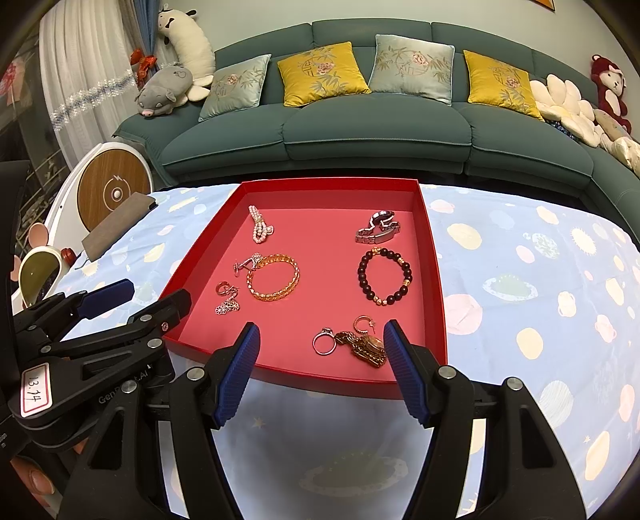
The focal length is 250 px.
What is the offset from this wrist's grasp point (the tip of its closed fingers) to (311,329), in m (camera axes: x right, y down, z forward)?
(-0.009, 0.025, 0.084)

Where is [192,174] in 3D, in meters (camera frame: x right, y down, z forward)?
(-0.643, -0.428, 1.070)

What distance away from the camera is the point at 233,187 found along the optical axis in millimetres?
428

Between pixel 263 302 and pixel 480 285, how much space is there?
22.4cm

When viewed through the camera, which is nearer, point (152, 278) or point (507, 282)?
point (507, 282)

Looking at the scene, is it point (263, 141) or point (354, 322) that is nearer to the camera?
point (354, 322)

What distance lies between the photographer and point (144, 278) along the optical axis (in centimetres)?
29.2

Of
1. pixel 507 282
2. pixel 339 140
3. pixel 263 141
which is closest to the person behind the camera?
pixel 507 282

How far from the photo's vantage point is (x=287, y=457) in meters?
0.136

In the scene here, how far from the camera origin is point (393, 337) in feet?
0.325

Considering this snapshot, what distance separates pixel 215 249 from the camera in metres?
0.281

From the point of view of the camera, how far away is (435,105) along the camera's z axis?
77.5cm

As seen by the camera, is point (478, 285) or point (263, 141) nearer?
point (478, 285)

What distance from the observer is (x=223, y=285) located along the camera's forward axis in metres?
0.262

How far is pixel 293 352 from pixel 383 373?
0.254ft

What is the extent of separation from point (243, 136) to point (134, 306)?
2.771 ft

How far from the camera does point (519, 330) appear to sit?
0.561 feet

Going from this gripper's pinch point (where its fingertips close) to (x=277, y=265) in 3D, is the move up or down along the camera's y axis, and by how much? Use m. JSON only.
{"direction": "up", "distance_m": 0.030}

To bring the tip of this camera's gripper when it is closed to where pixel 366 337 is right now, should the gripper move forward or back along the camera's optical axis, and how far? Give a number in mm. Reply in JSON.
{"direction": "forward", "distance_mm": 61}

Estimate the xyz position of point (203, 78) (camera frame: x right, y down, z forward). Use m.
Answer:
(-0.758, -1.179, 1.147)

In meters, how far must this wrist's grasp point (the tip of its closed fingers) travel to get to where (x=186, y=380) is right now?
0.078

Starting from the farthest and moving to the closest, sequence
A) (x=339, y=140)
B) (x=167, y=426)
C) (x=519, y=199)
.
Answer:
(x=339, y=140)
(x=519, y=199)
(x=167, y=426)

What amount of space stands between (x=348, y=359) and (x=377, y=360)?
0.080ft

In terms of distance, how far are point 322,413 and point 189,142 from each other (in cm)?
121.7

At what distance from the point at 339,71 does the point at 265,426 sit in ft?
4.299

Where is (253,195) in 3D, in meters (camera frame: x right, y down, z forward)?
(-0.097, -0.094, 0.343)

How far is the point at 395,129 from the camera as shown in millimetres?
735
